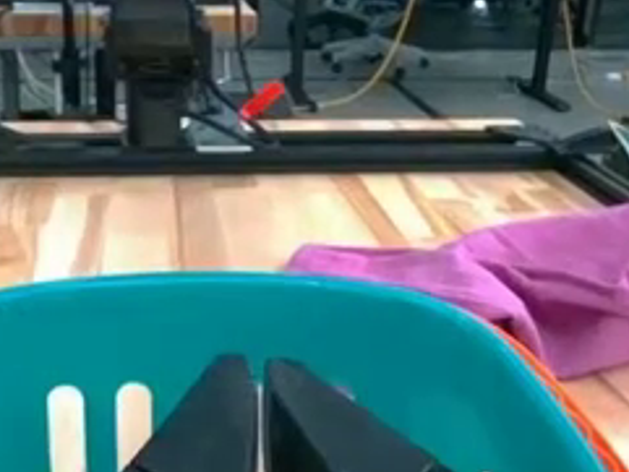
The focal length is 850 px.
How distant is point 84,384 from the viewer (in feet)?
1.03

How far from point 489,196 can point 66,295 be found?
0.50 m

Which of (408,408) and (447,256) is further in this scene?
(447,256)

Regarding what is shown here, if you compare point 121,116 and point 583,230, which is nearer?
point 583,230

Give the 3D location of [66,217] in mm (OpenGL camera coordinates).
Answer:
(-193, 14, -644)

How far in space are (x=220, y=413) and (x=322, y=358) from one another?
239 millimetres

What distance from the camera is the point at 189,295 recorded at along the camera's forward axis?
0.31m

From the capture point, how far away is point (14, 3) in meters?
1.71

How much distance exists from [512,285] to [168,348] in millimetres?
254

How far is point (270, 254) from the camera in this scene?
0.60 metres

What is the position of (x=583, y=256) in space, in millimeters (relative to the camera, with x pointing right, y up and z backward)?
(163, -13, -555)

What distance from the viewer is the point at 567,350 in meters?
0.47

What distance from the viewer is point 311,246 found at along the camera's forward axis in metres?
0.59

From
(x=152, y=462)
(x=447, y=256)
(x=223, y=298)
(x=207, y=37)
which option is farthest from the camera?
(x=207, y=37)

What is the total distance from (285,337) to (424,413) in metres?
0.06

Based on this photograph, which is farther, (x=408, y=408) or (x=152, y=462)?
(x=408, y=408)

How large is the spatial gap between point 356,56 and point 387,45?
0.18 m

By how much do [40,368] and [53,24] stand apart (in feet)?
5.00

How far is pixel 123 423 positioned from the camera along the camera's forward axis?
1.057ft

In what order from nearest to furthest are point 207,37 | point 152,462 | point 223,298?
point 152,462, point 223,298, point 207,37

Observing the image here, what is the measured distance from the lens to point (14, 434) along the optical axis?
31.3cm

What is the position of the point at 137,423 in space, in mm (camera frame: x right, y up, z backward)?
(-69, -73, -324)

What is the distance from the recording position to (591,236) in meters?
0.58
